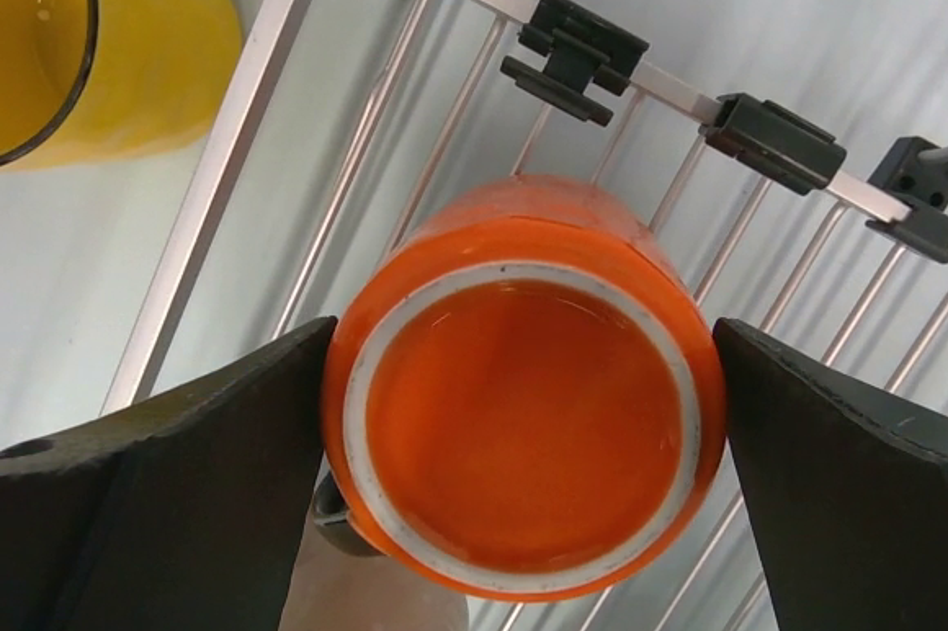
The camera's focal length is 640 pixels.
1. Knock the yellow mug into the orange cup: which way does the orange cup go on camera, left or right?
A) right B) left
A) right
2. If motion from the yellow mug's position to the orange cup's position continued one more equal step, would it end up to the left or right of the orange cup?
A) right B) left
A) right
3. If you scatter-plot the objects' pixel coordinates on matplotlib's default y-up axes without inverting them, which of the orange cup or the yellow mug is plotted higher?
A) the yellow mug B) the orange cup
B) the orange cup
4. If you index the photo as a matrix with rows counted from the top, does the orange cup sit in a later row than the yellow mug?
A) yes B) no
A) yes
